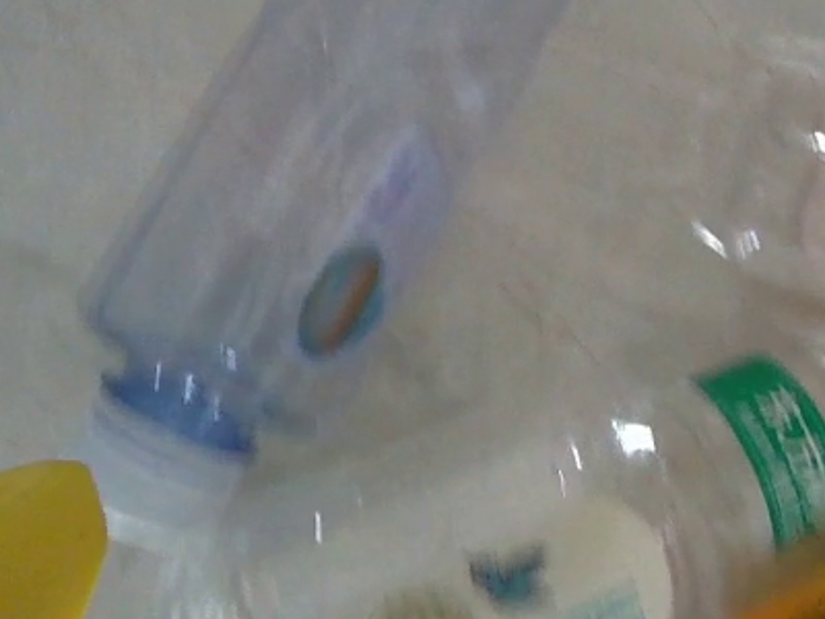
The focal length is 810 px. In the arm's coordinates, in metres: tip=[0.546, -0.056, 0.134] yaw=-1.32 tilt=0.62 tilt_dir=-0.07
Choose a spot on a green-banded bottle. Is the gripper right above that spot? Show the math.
Green-banded bottle: pixel (718, 494)
Spot straight below the gripper: (408, 398)
Error right in the image ≈ 0.056 m
Error up in the image ≈ -0.014 m
Image right, in the arm's axes = (cos(yaw), sin(yaw)) = (cos(-1.32), sin(-1.32)) = (0.248, -0.969)
Image up, in the arm's axes = (-sin(yaw), cos(yaw)) = (0.969, 0.248)
Move = error right × image right + error up × image up = 0.056 × (0.248, -0.969) + (-0.014) × (0.969, 0.248) = (0.000, -0.058) m
Target = tip + move = (0.546, -0.056) + (0.000, -0.058) = (0.546, -0.114) m
Distance to move = √(0.000² + (-0.058)²) = 0.058 m
Lined up (within 0.02 m)? 0.058 ≥ 0.02, so no
